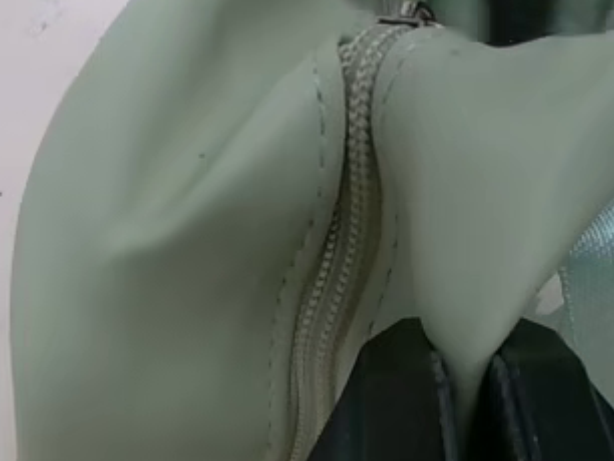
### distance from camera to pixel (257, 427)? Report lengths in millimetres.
114 millimetres.

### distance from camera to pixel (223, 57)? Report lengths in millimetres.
121 millimetres.

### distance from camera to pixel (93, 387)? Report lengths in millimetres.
111 millimetres.

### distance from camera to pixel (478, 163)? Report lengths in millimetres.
87 millimetres.

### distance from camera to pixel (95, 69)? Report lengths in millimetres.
119 millimetres.

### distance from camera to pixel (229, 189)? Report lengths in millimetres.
101 millimetres.

